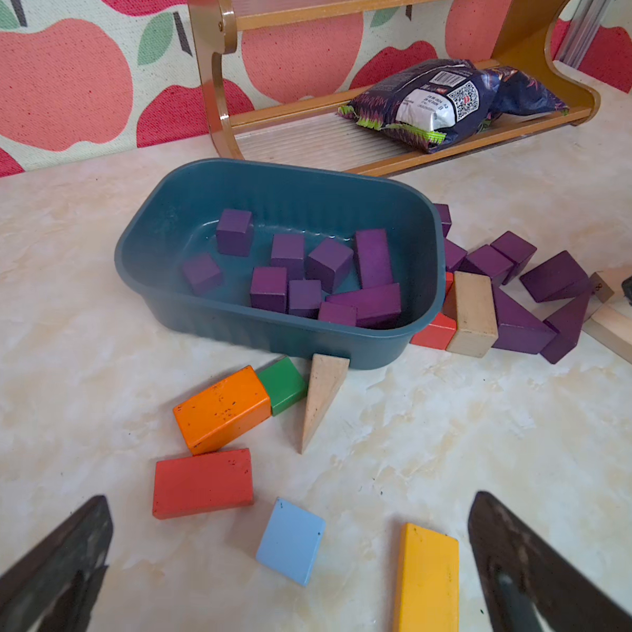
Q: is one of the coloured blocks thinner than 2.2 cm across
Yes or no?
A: No.
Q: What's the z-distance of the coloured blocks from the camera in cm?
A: Approx. 23.0 cm.
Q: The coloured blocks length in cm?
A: Approx. 5.8 cm.
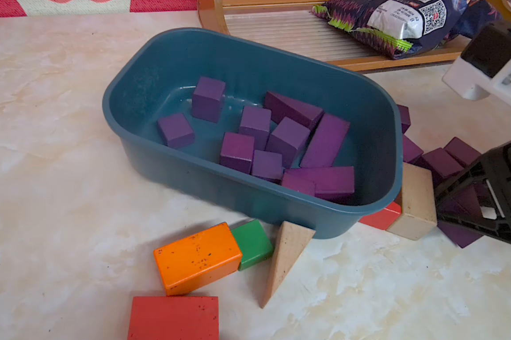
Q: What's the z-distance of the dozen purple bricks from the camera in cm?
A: Approx. 28.4 cm.
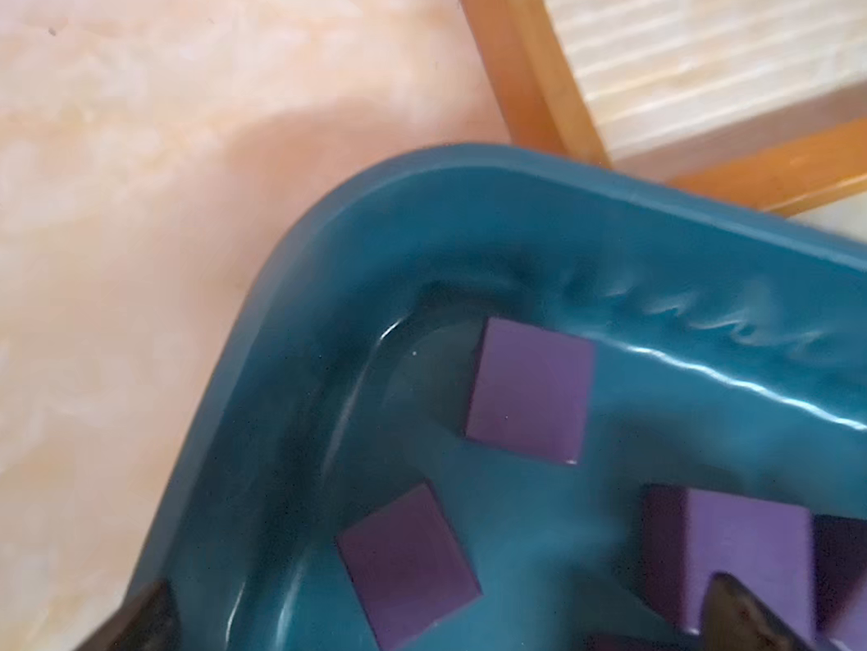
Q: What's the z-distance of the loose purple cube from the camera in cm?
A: Approx. 14.5 cm.
